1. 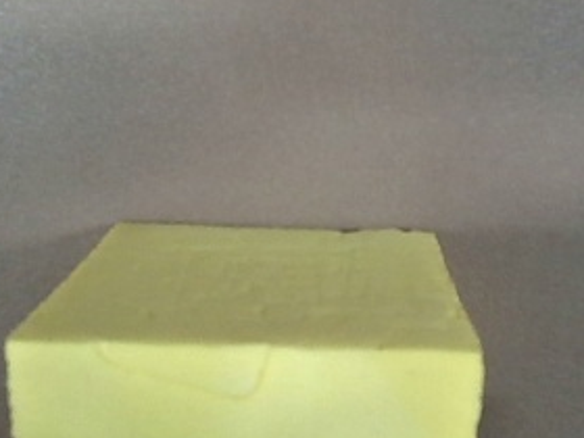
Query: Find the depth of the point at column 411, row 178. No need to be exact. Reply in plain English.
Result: Depth: 16 centimeters.
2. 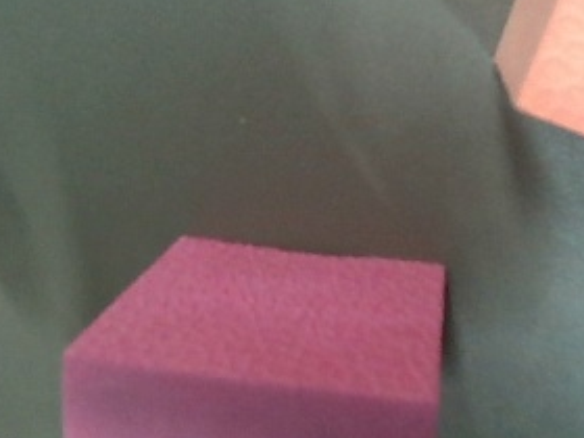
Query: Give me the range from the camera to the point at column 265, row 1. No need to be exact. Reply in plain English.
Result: Somewhere near 17 centimeters.
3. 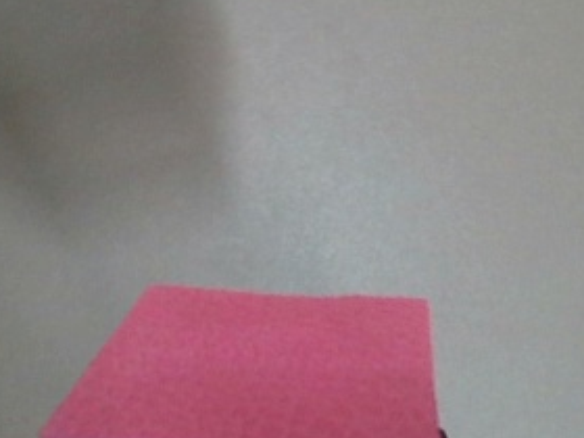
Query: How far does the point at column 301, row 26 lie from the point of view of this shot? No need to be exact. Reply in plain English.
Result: Looks like 26 centimeters.
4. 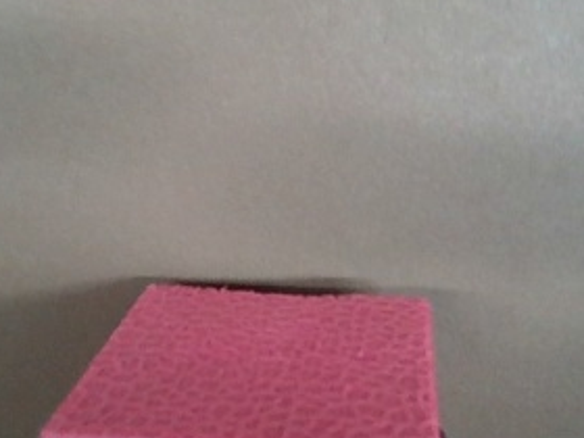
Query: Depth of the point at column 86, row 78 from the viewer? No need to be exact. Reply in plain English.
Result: 17 centimeters.
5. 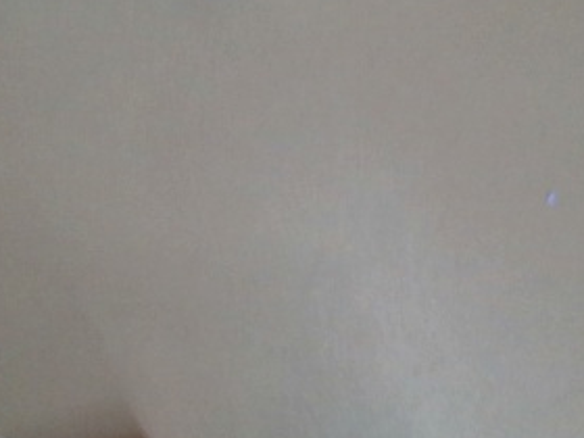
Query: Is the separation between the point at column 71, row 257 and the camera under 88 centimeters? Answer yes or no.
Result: yes
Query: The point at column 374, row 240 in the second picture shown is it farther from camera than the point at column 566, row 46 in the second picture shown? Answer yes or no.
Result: yes
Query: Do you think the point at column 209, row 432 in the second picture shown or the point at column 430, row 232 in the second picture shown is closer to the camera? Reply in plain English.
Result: The point at column 209, row 432 in the second picture shown.
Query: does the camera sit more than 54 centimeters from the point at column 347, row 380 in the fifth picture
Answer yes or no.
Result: no
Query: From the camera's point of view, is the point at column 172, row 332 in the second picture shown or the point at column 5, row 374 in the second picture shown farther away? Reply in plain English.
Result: The point at column 5, row 374 in the second picture shown.
